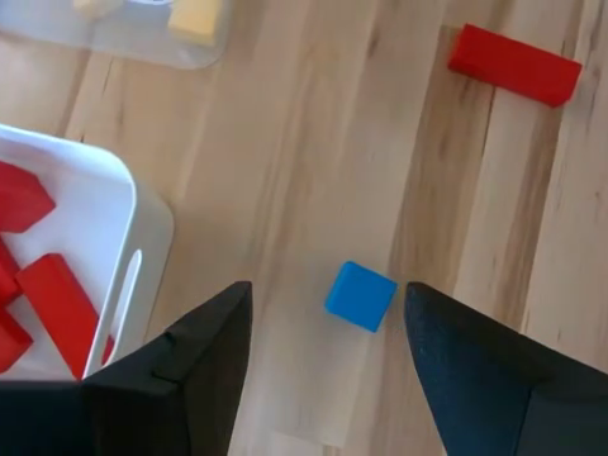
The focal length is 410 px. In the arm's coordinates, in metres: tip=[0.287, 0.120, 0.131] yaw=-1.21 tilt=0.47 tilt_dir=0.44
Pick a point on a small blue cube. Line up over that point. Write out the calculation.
Small blue cube: at (361, 295)
Going straight down, the gripper lands at: (326, 292)
Offset right in the image ≈ 0.019 m
Offset up in the image ≈ -0.002 m
Image right, in the arm's axes = (cos(yaw), sin(yaw)) = (cos(-1.21), sin(-1.21)) = (0.353, -0.936)
Image up, in the arm's axes = (-sin(yaw), cos(yaw)) = (0.936, 0.353)
Move = offset right · image right + offset up · image up = 0.019 · (0.353, -0.936) + (-0.002) · (0.936, 0.353) = (0.005, -0.018) m
Goal = tip + move = (0.287, 0.120) + (0.005, -0.018) = (0.292, 0.102) m
Distance to move = √(0.005² + (-0.018)²) = 0.019 m
Lined up before the move (within 0.02 m)? 0.019 < 0.02, so yes
